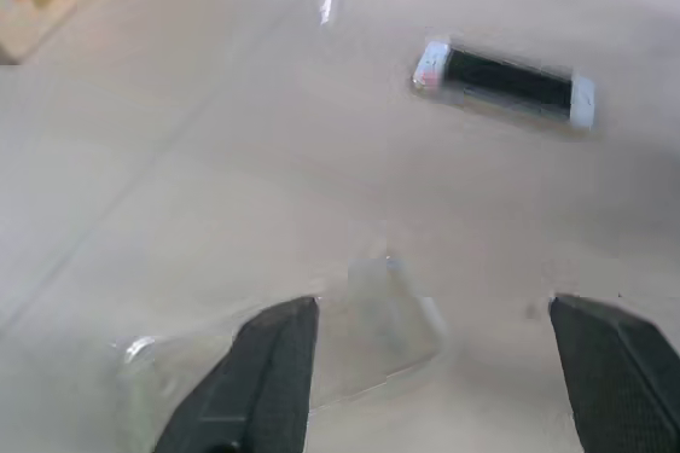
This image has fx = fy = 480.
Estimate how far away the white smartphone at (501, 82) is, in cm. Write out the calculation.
Physical span ≈ 11.4 cm
Edges: (419, 62), (594, 105)
Span in the image = √((594 − 419)² + (105 − 62)²) = 180 px
Depth = focal length × physical span / span in the image = 480 × 11.4 / 180 = 30.4 cm
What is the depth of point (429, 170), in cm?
25.4
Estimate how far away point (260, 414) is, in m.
0.07
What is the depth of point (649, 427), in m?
0.06
